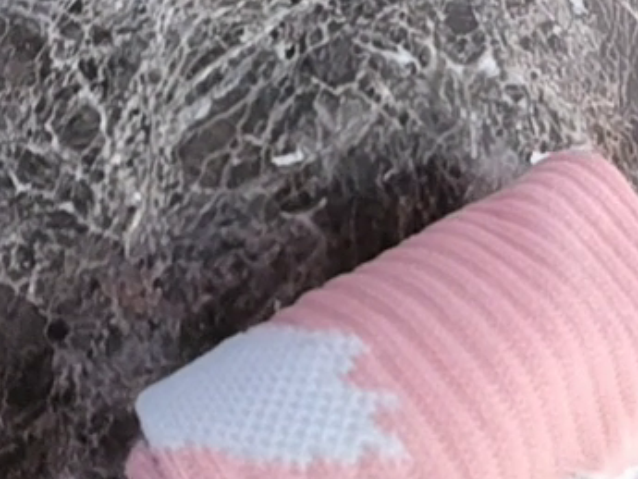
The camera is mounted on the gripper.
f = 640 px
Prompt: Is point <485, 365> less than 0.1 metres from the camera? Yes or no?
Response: yes

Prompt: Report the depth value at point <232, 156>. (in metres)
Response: approximately 0.108 metres

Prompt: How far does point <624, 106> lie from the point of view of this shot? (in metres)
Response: approximately 0.143 metres

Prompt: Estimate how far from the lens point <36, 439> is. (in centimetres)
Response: approximately 9.4 centimetres

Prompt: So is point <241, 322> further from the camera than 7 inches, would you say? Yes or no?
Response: no

